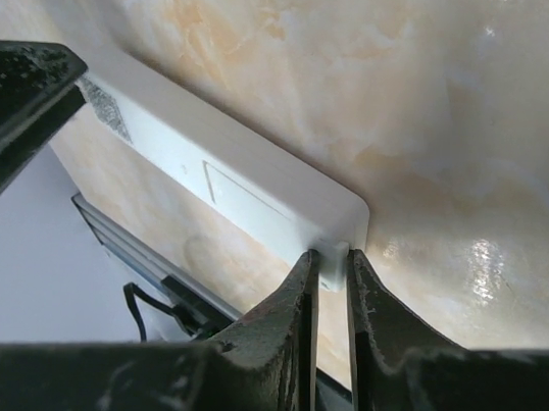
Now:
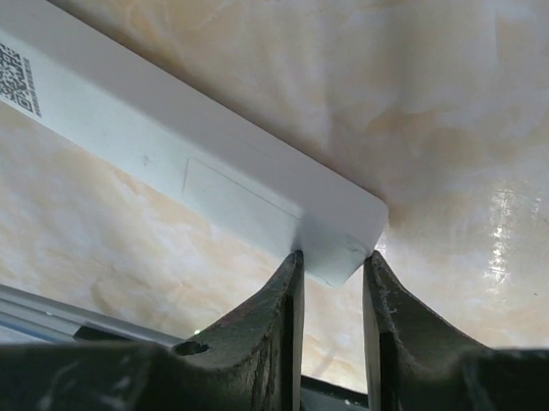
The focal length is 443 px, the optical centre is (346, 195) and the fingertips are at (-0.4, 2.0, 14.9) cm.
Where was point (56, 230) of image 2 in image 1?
[151, 193]
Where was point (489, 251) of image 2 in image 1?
[461, 301]
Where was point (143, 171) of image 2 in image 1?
[182, 177]
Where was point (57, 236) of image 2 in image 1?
[151, 197]
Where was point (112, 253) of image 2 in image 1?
[186, 221]
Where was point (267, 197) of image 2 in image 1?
[270, 203]
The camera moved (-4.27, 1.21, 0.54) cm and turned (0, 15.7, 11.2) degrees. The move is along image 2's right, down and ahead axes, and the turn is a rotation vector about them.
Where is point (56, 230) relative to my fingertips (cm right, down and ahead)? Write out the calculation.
In image 1: (151, 193)
Lens distortion: small
Corrected for the turn = (151, 193) rotated by (0, -15.7, -11.2) degrees = (-14, 251)
Parallax in x = -14 − 56 = -70 px
Pixels from centre = -14 − 346 = -360 px
Depth = (focal length × move right − pixels from centre × move ahead) ÷ parallax = (443 × (-4.27) − (-360) × 0.54) ÷ (-70) = (-1891.61 − (-194.4)) ÷ (-70) = -1697.21 ÷ (-70) = 24.2 cm
Right of the camera ≈ -16.0 cm
Down from the camera ≈ 2.0 cm
From the fingertips = (right, down, depth) − fingertips = (-16.0, 2.0, 24.2) − (-0.4, 2.0, 14.9) = (-15.6, 0.0, 9.3) cm
Between the fingers? no
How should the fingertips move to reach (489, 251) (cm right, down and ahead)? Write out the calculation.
In image 1: (461, 301)
Lens distortion: small
Corrected for the turn = (461, 301) rotated by (0, -15.7, -11.2) degrees = (355, 285)
Parallax in x = 355 − 489 = -134 px
Pixels from centre = 355 − 346 = 9 px
Depth = (focal length × move right − pixels from centre × move ahead) ÷ parallax = (443 × (-4.27) − 9 × 0.54) ÷ (-134) = (-1891.61 − 4.86) ÷ (-134) = -1896.47 ÷ (-134) = 14.2 cm
Right of the camera = (x − centre x) × depth ÷ focal length = (489 − 346) × 14.2 ÷ 443 = 4.6 cm
Down from the camera = (y − centre y) × depth ÷ focal length = (251 − 195) × 14.2 ÷ 443 = 1.8 cm
From the fingertips = (right, down, depth) − fingertips = (4.6, 1.8, 14.2) − (-0.4, 2.0, 14.9) = (5.0, -0.2, -0.7) cm
Between the fingers? maybe
